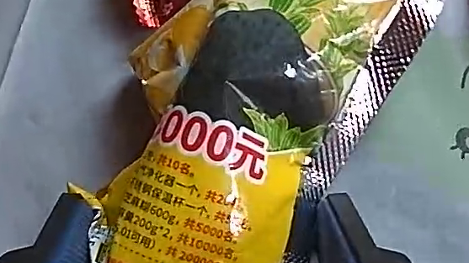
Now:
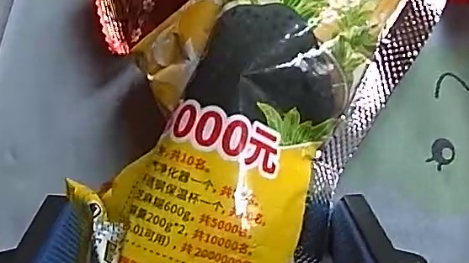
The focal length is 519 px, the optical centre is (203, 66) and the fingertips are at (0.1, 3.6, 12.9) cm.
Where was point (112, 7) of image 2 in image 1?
out of view
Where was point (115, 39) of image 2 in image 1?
[146, 11]
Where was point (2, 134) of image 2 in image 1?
[25, 101]
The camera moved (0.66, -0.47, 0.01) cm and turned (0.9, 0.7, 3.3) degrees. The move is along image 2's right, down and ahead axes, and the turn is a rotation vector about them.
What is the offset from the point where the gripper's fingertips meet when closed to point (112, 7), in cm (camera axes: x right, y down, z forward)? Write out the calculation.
Same point in image 1: out of view, so can't triangulate
Depth by eye ≈ 15.3 cm
Right of the camera = (x - centre x) * depth / focal length = (112 - 203) * 15.3 / 519 = -2.7 cm
Down from the camera = (y - centre y) * depth / focal length = (7 - 66) * 15.3 / 519 = -1.7 cm
From the fingertips = (right, down, depth) - fingertips = (-2.7, -1.7, 15.3) - (0.1, 3.6, 12.9) = (-2.8, -5.3, 2.4) cm
Would closing now pinch that exact spot? no
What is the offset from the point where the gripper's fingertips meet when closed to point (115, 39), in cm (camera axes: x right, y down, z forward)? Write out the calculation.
Same point in image 1: (146, 11)
Lens distortion: small
With the camera's turn undone = (146, 11) rotated by (-0.9, -0.7, -3.3) degrees = (137, 23)
Disparity in x = 137 - 115 = 22 px
Pixels from centre = 137 - 203 = -66 px
Depth = (focal length * move right - pixels from centre * move ahead) / disparity = (519 * 0.66 - (-66) * 0.01) / 22 = (342.54 - (-0.66)) / 22 = 343.2 / 22 = 15.6 cm
Right of the camera = (x - centre x) * depth / focal length = (115 - 203) * 15.6 / 519 = -2.6 cm
Down from the camera = (y - centre y) * depth / focal length = (39 - 66) * 15.6 / 519 = -0.8 cm
From the fingertips = (right, down, depth) - fingertips = (-2.6, -0.8, 15.6) - (0.1, 3.6, 12.9) = (-2.7, -4.4, 2.7) cm
Would closing now pinch that exact spot? no
